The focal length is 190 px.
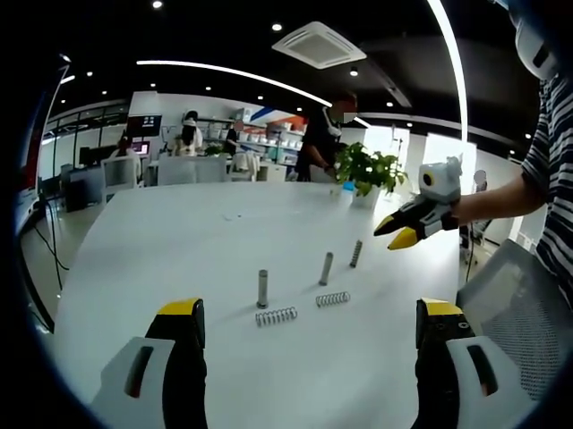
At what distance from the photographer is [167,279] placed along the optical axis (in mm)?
233

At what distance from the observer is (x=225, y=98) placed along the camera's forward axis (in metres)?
3.827

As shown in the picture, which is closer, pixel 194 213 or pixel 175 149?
pixel 194 213

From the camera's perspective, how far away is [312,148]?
148.6cm

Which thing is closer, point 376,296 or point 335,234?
point 376,296

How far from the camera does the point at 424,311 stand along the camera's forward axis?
8.2 cm

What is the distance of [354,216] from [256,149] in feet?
14.519

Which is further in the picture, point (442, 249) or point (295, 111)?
point (295, 111)

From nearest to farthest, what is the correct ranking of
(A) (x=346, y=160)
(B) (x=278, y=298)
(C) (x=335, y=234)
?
(B) (x=278, y=298)
(C) (x=335, y=234)
(A) (x=346, y=160)

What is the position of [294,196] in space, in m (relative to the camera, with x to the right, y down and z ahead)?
(-0.041, -0.118, 0.939)

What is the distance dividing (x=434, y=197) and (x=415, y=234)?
8.1 centimetres

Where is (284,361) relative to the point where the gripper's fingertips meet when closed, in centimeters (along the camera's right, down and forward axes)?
(-2.3, 9.2, 4.3)

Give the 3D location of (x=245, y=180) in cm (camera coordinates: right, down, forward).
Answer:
(-90.8, -64.0, 290.3)

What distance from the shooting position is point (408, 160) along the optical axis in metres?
4.002

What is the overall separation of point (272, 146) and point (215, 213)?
4.188 meters

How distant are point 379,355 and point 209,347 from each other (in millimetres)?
196

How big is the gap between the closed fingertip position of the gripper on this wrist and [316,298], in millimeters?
164

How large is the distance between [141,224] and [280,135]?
13.316ft

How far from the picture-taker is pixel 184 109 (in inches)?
135.40

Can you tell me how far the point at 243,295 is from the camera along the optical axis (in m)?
0.248

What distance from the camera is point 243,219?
21.01 inches

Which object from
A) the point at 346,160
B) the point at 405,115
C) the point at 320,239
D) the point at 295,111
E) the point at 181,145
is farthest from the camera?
the point at 295,111

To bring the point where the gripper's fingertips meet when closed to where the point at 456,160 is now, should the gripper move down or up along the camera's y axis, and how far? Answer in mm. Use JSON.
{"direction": "up", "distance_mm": 155}

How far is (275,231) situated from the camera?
1.586ft

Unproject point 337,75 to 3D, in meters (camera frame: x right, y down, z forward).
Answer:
(0.691, -2.809, 2.847)

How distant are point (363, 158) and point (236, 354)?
885mm

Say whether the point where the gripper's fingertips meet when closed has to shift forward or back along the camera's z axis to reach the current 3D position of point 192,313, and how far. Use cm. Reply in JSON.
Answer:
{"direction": "back", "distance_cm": 3.7}
